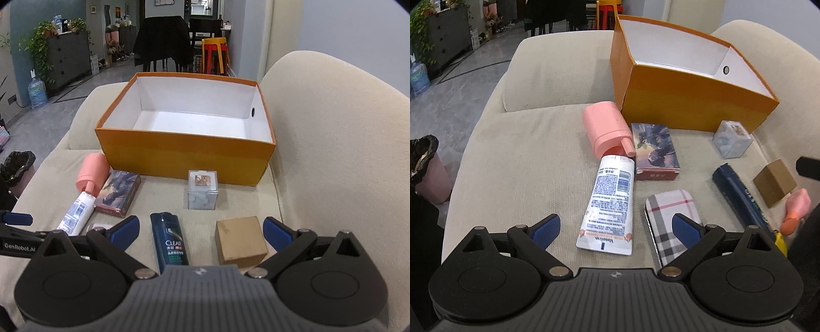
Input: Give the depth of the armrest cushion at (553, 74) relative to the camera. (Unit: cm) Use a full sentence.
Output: In camera coordinates, the armrest cushion at (553, 74) has a depth of 38.7 centimeters.
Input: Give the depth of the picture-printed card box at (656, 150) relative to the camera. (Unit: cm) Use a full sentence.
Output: In camera coordinates, the picture-printed card box at (656, 150) has a depth of 26.6 centimeters.
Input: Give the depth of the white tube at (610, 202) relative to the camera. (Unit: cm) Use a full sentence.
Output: In camera coordinates, the white tube at (610, 202) has a depth of 22.2 centimeters.
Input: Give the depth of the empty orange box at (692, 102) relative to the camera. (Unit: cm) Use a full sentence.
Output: In camera coordinates, the empty orange box at (692, 102) has a depth of 27.1 centimeters.
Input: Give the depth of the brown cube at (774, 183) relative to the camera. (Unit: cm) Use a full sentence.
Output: In camera coordinates, the brown cube at (774, 183) has a depth of 22.5 centimeters.
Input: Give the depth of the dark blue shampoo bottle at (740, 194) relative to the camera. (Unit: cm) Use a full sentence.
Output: In camera coordinates, the dark blue shampoo bottle at (740, 194) has a depth of 21.8 centimeters.
